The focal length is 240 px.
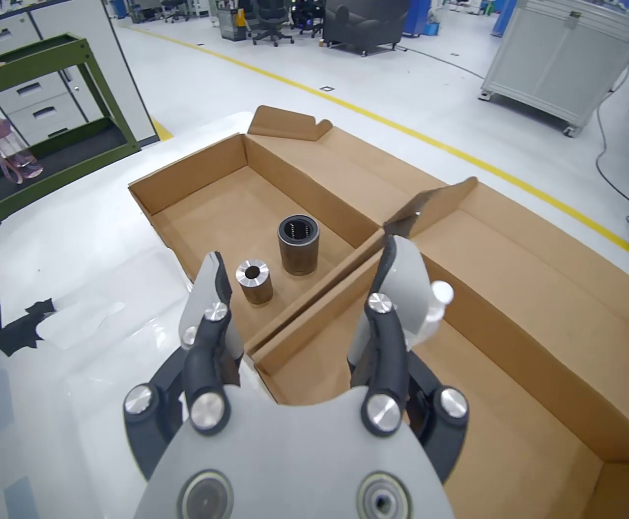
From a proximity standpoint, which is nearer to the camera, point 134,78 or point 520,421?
point 520,421

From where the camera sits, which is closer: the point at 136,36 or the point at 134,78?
the point at 134,78

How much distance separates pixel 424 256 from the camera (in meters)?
0.264

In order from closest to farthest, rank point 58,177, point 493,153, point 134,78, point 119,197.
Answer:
point 119,197, point 58,177, point 493,153, point 134,78

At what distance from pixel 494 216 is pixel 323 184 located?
0.956ft

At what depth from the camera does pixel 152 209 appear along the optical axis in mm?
393

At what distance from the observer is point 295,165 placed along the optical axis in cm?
36.5

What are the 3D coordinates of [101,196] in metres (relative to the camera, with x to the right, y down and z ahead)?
(-0.395, -0.099, 0.439)

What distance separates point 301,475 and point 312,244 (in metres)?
0.241

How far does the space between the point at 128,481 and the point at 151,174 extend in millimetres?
387

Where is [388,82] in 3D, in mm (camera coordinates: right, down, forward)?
(879, -1747, 2393)

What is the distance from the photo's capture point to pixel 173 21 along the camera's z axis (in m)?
4.391

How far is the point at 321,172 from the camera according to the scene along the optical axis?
37.3cm

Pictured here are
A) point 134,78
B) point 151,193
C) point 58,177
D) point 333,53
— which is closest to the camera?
point 151,193

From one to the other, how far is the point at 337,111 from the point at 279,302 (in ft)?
6.764

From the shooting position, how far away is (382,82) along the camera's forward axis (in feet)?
7.794

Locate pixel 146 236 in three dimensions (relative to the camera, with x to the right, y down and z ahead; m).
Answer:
(-0.261, -0.019, 0.381)

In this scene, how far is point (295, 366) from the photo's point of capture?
0.261 m

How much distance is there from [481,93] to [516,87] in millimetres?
382

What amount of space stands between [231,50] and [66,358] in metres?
3.992

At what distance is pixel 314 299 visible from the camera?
24.5 centimetres

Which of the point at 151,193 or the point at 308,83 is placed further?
the point at 308,83

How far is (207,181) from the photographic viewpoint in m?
0.434
